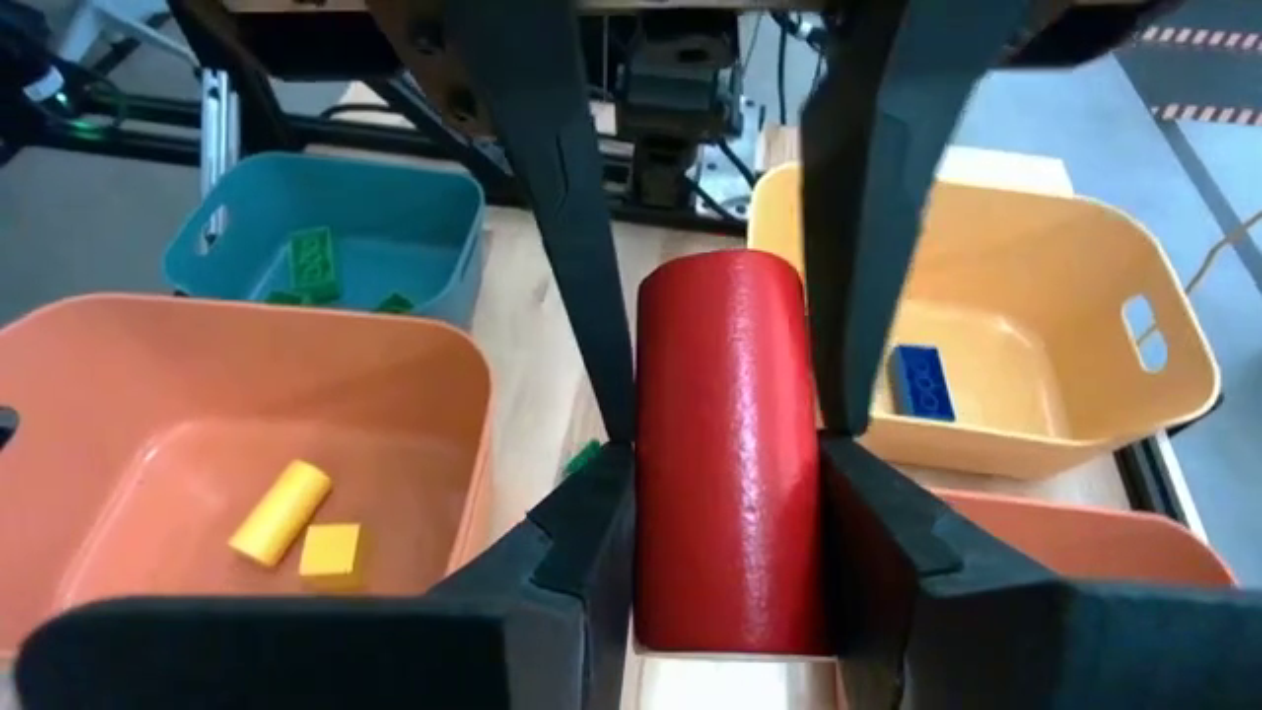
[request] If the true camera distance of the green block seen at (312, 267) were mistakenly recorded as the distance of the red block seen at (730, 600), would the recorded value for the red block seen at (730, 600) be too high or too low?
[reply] too high
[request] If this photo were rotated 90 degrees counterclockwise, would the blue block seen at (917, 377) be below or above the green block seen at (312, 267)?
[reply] above
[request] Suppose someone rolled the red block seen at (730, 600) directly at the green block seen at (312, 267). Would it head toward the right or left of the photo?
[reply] left
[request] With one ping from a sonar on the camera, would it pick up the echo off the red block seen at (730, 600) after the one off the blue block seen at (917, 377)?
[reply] no
